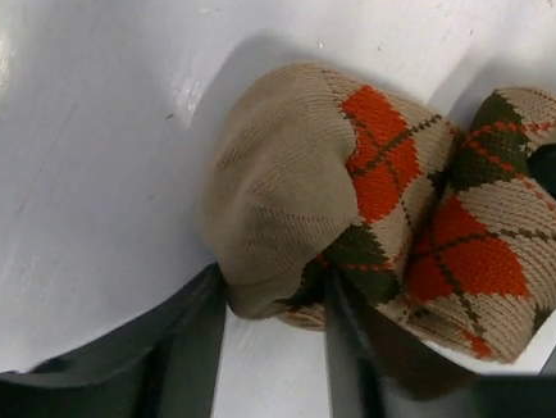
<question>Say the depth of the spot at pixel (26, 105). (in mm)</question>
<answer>Around 118 millimetres.</answer>
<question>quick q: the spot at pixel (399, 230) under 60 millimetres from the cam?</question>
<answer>no</answer>
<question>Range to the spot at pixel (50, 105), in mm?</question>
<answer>120 millimetres from the camera.</answer>
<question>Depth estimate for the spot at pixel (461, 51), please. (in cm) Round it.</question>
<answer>The spot at pixel (461, 51) sits about 16 centimetres away.</answer>
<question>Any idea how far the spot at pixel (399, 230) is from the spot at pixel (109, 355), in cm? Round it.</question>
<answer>Roughly 9 centimetres.</answer>
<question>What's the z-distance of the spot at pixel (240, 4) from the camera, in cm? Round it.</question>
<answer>Depth: 13 centimetres.</answer>
